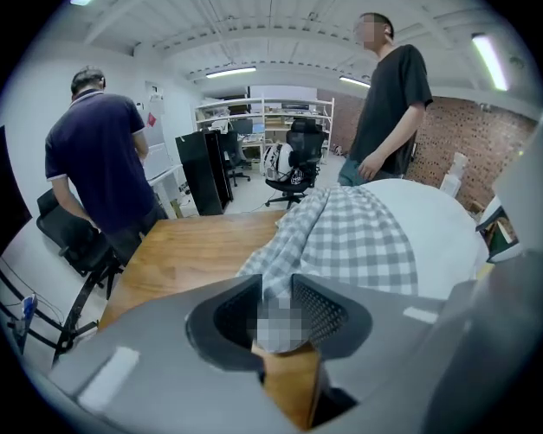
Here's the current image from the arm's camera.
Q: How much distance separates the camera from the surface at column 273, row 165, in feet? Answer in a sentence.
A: The distance between the camera and the surface at column 273, row 165 comes out to 4.3 ft.
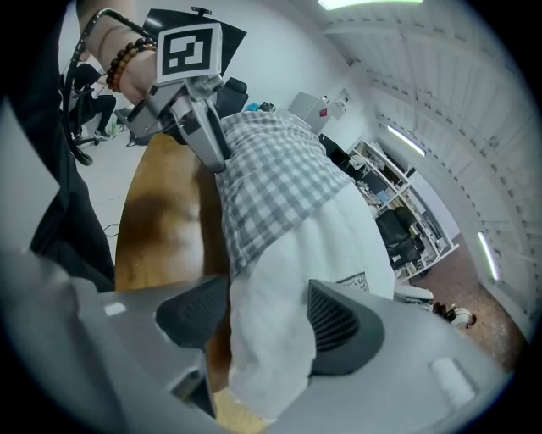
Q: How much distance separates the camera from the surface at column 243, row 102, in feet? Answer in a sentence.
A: The distance between the camera and the surface at column 243, row 102 comes out to 5.1 ft.
